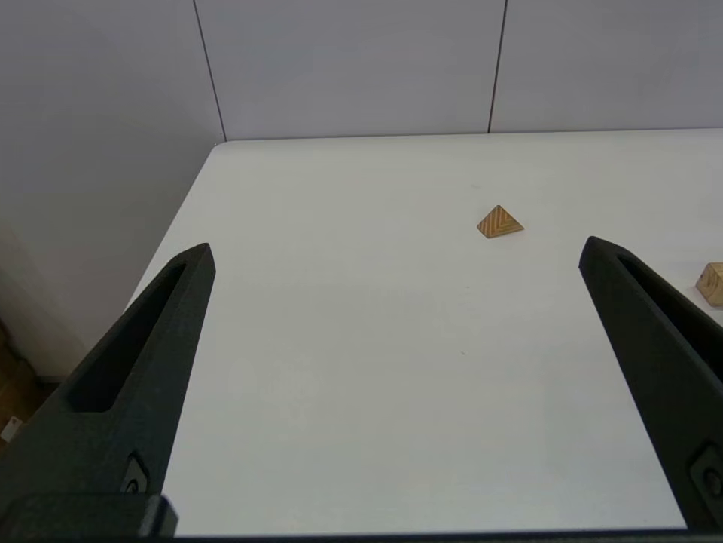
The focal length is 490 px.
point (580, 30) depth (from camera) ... 636 millimetres
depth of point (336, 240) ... 536 millimetres
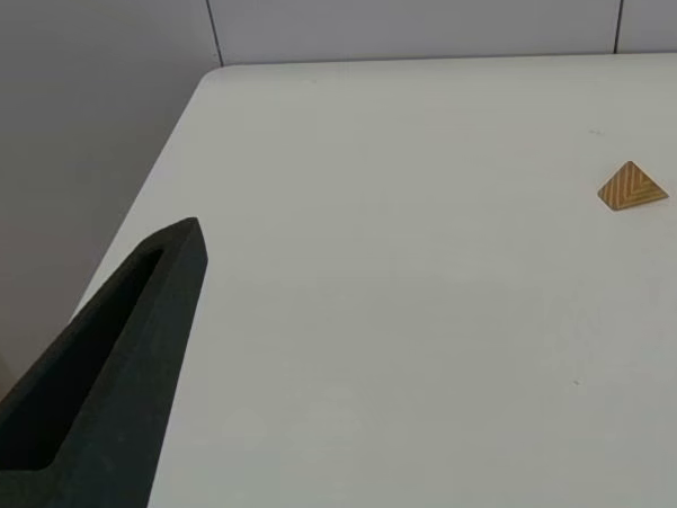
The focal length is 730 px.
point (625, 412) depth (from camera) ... 375 millimetres
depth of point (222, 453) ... 391 millimetres
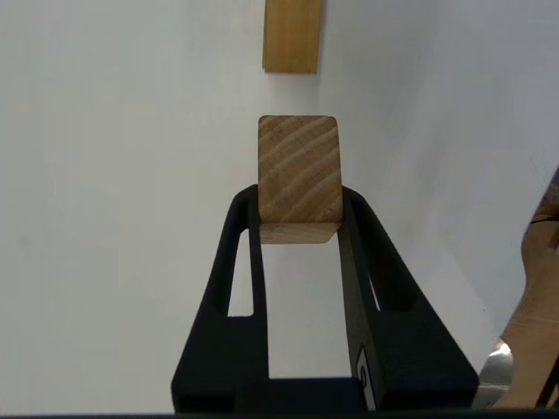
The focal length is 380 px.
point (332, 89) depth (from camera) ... 260 millimetres
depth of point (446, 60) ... 247 millimetres
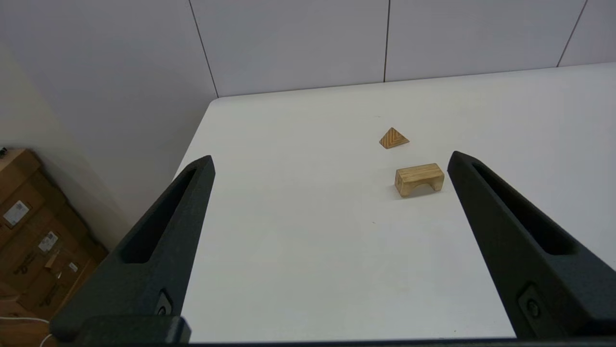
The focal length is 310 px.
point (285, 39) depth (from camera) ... 666 millimetres
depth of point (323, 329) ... 314 millimetres
